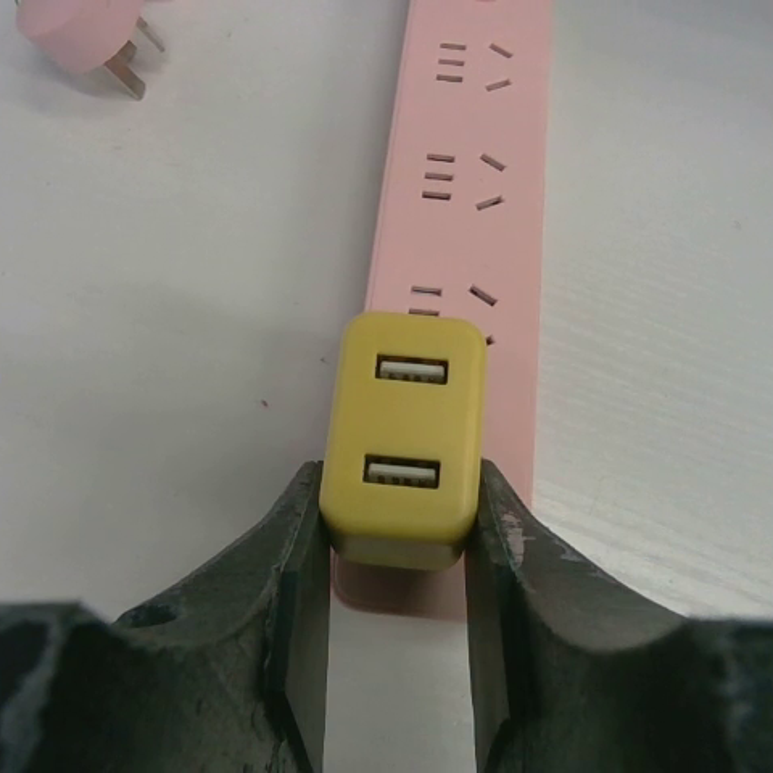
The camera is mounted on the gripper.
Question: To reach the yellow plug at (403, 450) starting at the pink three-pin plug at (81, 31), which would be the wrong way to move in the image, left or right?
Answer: left

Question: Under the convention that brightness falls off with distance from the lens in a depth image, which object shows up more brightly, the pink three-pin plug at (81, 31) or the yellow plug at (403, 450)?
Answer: the yellow plug

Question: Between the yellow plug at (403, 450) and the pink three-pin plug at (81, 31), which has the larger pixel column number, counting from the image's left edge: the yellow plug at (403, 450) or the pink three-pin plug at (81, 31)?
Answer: the yellow plug

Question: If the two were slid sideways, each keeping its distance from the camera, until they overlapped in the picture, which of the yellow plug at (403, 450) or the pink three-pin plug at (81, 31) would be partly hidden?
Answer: the pink three-pin plug

